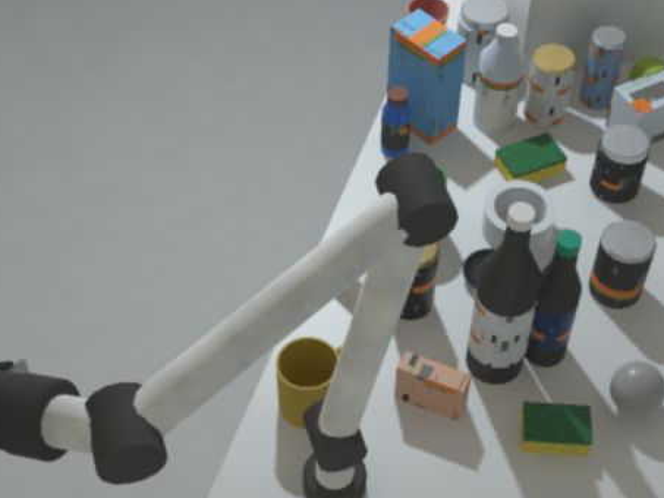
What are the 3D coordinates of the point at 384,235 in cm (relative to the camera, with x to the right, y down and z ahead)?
(4.7, -1.2, 107.4)

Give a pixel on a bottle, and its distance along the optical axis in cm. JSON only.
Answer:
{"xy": [395, 123], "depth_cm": 177.6}

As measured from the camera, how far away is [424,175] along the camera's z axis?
3.564ft

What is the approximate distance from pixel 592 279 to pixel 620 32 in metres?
0.414

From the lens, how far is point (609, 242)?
5.202 ft

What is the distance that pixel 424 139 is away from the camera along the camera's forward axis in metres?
1.852

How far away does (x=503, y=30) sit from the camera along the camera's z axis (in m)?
1.744

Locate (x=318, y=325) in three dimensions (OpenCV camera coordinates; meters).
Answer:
(-0.018, 0.104, 1.635)

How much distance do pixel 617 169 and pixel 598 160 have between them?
0.034m

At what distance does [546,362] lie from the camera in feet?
5.192

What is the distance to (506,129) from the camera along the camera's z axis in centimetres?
186.0

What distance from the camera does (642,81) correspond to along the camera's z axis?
1.823 metres

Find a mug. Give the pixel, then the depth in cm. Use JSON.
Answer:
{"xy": [304, 371], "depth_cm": 156.6}

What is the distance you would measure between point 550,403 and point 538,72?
1.760 ft

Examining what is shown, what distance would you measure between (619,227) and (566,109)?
323 mm

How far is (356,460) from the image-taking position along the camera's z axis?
1.381 meters
